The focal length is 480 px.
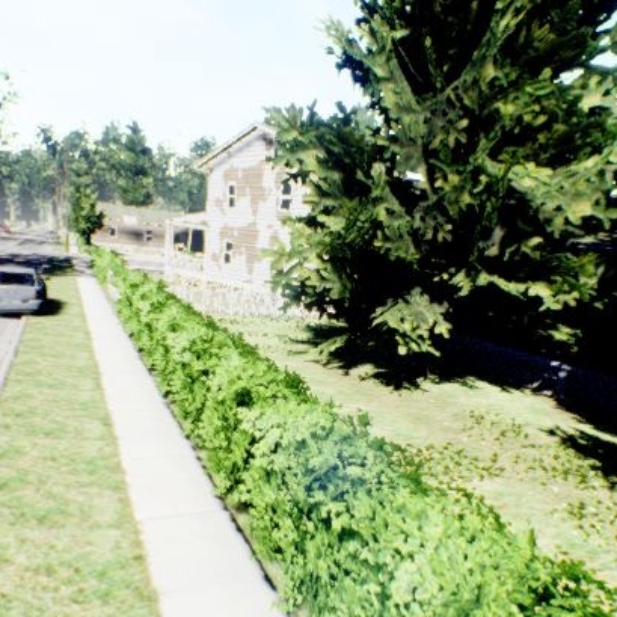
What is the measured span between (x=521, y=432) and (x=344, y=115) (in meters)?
8.61

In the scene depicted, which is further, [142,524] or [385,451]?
[142,524]

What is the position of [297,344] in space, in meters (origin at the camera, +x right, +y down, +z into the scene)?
(-0.41, 1.47, 18.35)

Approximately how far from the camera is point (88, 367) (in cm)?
1183

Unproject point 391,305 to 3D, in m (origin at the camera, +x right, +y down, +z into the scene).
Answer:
(2.34, 0.00, 13.86)

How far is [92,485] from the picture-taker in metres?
6.29

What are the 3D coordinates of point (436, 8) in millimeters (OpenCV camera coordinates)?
(3189, -7349, 13322)

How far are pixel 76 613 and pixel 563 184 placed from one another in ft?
38.5

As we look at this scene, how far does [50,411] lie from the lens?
8.73 metres

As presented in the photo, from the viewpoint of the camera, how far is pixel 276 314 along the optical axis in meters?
24.8

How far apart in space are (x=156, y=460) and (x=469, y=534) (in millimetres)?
5346

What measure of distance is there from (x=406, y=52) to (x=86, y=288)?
66.5 ft

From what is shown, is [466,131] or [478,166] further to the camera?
[466,131]

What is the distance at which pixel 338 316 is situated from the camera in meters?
18.1

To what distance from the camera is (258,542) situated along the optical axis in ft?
17.8

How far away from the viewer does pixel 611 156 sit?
1041cm

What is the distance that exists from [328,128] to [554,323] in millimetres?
8344

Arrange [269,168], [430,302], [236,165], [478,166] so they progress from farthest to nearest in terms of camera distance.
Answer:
[236,165] > [269,168] > [430,302] > [478,166]

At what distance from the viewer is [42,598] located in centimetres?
415

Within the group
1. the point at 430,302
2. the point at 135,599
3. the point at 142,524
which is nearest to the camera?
the point at 135,599

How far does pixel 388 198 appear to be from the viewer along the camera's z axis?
1200 centimetres

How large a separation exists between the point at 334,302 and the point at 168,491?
11.5m
